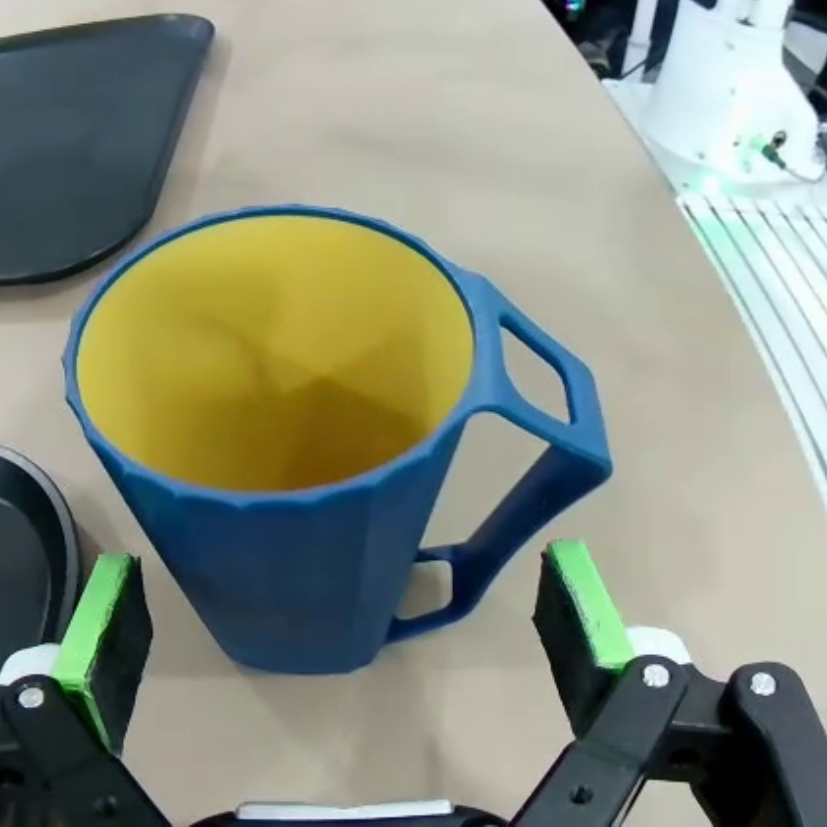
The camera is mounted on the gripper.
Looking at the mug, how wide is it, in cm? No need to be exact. That'd be about 8 cm.
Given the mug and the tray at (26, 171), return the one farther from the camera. It would be the tray.
